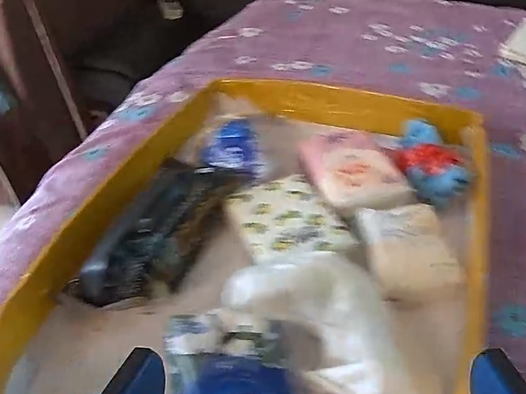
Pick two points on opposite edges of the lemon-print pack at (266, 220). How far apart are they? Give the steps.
Actual size ~ 6.5 cm
Endpoints: (228, 224), (337, 213)
Size in pixels = sqrt((337 - 228)**2 + (224 - 213)**2) = 110 px
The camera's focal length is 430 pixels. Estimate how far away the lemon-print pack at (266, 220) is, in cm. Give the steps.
Depth = focal length * actual size / size in pixels = 430 * 6.5 / 110 = 25.4 cm
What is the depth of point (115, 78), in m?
1.152
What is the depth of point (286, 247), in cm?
23.4
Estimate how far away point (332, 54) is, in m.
0.486
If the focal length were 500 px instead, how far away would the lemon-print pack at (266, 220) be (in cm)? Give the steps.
Depth = focal length * actual size / size in pixels = 500 * 6.5 / 110 = 29.5 cm
